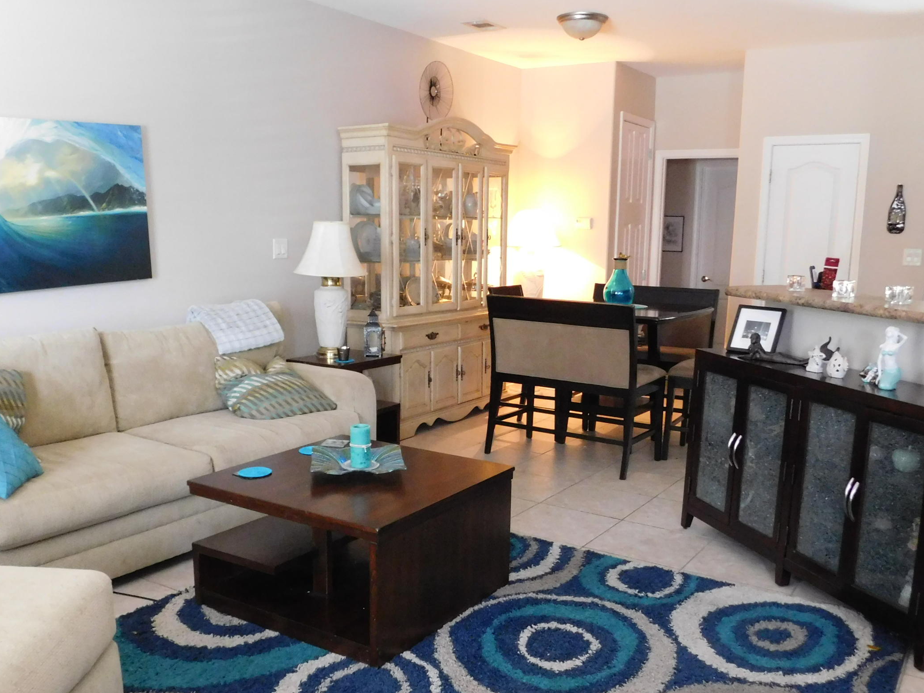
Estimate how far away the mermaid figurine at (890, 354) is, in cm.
324.6
